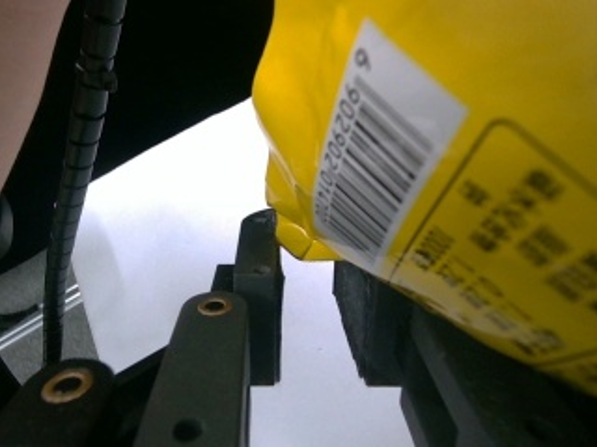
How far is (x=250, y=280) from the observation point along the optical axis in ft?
0.274

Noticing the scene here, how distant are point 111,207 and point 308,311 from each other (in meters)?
0.220

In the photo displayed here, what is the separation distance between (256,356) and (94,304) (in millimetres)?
252

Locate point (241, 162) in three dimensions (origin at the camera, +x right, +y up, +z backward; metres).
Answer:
(-0.051, 0.054, -0.362)

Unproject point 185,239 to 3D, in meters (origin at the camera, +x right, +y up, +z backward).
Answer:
(-0.089, -0.012, -0.314)

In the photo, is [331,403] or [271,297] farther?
[331,403]

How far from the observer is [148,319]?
27.1 centimetres

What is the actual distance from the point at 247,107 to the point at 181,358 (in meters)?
0.387

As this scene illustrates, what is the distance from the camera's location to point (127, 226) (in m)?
0.340

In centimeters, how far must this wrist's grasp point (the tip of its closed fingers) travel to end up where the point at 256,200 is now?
21.9

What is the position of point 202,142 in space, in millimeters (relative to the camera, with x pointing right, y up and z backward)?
(-95, 80, -396)

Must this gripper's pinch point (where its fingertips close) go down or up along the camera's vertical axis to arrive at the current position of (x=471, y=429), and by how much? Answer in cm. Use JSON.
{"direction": "down", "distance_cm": 2.0}

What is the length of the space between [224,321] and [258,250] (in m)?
0.025

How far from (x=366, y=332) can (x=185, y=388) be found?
0.040m

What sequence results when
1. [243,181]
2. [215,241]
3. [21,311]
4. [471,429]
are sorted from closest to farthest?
[471,429], [215,241], [243,181], [21,311]

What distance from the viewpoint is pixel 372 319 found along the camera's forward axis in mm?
80

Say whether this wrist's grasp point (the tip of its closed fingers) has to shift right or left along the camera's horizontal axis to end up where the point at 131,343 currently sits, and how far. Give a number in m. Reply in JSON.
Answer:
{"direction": "left", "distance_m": 0.113}

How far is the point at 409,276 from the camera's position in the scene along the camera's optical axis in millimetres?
80

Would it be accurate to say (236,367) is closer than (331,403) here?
Yes

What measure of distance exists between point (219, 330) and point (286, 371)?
175 mm

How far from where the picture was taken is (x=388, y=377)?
0.084 metres

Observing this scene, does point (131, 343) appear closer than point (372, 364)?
No

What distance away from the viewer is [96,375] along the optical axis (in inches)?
2.33

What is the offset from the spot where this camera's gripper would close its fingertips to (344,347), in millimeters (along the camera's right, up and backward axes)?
(23, -64, -119)

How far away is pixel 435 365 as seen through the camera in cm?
6.3

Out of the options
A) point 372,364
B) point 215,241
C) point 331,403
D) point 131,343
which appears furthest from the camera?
point 215,241

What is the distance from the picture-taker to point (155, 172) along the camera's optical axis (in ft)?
1.254
